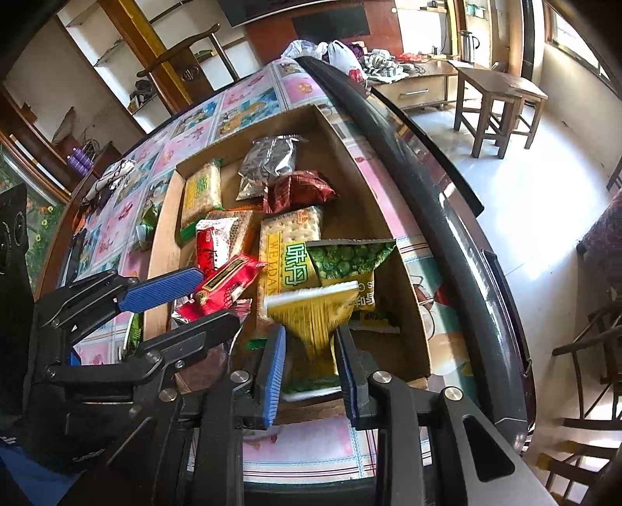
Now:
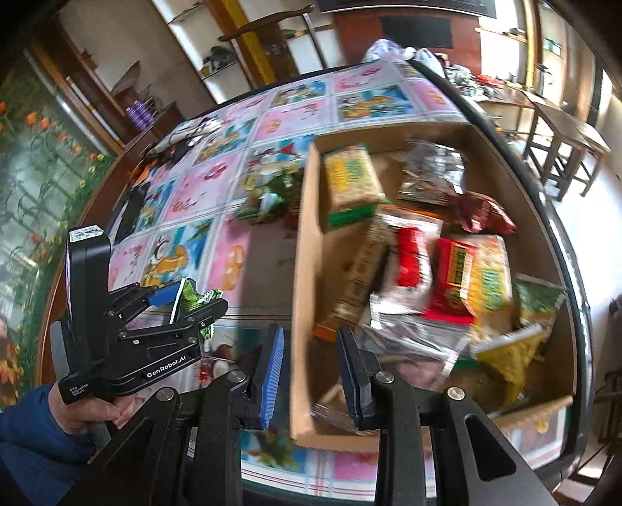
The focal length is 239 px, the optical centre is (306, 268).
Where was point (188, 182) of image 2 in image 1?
[109, 224]
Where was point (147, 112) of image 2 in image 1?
[86, 156]
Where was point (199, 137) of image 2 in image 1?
[118, 180]
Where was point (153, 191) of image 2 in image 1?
[88, 237]
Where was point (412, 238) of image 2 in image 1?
[207, 238]
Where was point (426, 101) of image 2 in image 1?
[292, 95]
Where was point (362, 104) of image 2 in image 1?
[237, 117]
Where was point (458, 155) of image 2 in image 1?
[294, 140]
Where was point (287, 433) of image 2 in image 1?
hidden
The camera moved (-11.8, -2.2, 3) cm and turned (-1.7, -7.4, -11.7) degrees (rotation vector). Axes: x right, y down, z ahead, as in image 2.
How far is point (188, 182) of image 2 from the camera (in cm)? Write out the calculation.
Match in image 1: (109, 224)
Lens distortion: too large to triangulate
Estimated depth ≈ 38.2 cm
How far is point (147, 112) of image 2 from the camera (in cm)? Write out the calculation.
Match in image 1: (86, 156)
Lens distortion: too large to triangulate
Estimated depth ≈ 107.8 cm
